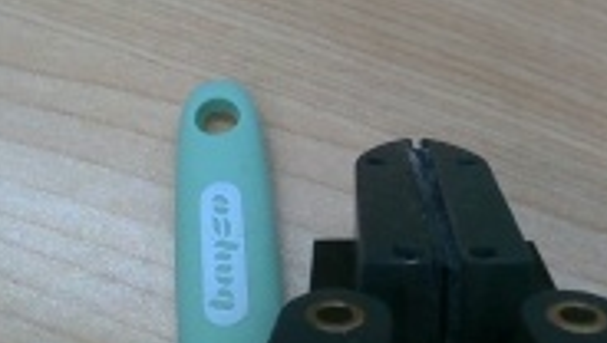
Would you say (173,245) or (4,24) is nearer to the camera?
(173,245)

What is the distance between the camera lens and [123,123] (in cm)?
14.0

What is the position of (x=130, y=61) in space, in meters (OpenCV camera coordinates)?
(-0.034, -0.022, 0.146)

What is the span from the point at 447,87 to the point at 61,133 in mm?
75

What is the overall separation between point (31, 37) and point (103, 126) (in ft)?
0.089

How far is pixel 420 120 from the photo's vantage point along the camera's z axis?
5.40 inches

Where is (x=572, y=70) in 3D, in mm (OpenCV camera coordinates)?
(54, -20, 140)

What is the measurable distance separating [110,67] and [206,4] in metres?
0.023

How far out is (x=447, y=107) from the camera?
13.8 cm

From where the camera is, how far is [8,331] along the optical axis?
0.125 metres

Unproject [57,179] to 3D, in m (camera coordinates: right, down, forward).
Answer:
(-0.045, 0.001, 0.136)

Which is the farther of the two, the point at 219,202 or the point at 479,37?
the point at 479,37

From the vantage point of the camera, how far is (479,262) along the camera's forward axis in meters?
0.074

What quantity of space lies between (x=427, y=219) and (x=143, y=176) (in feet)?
0.221

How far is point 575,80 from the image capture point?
139mm

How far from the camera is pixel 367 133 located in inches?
5.38

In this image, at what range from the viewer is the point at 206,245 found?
121 mm

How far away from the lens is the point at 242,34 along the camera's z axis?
147 mm

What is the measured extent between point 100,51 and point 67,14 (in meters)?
0.012

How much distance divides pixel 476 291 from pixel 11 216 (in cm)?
9.2
